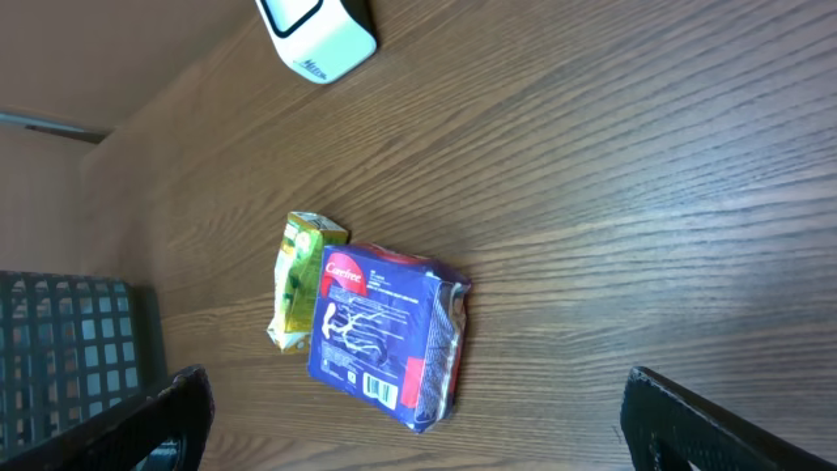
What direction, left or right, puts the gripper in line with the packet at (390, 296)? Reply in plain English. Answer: Left, no doubt.
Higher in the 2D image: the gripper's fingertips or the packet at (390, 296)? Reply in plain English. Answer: In the 2D image, the packet at (390, 296) appears higher than the gripper's fingertips.
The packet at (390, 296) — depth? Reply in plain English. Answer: I'd say 31.9 centimeters.
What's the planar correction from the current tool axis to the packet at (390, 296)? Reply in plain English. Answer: Go 1.9 centimeters to the left and 10.4 centimeters down.
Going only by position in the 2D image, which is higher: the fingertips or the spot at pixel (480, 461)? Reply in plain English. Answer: The fingertips are higher in the 2D image.
